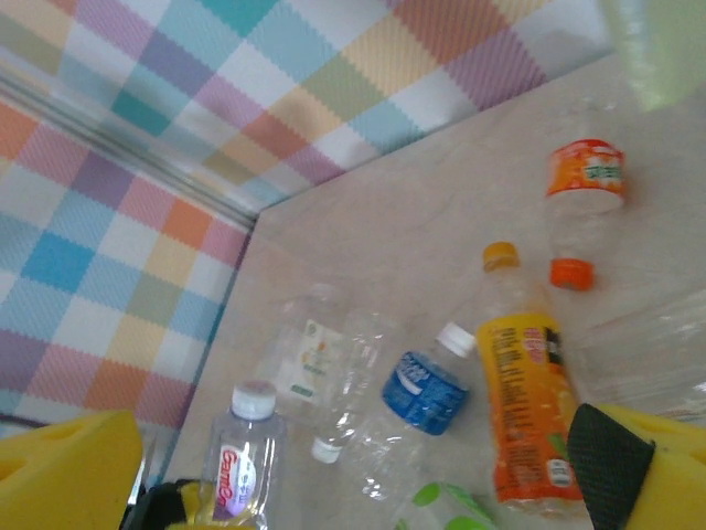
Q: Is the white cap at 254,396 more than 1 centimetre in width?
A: yes
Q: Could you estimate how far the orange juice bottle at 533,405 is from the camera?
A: 28.0 centimetres
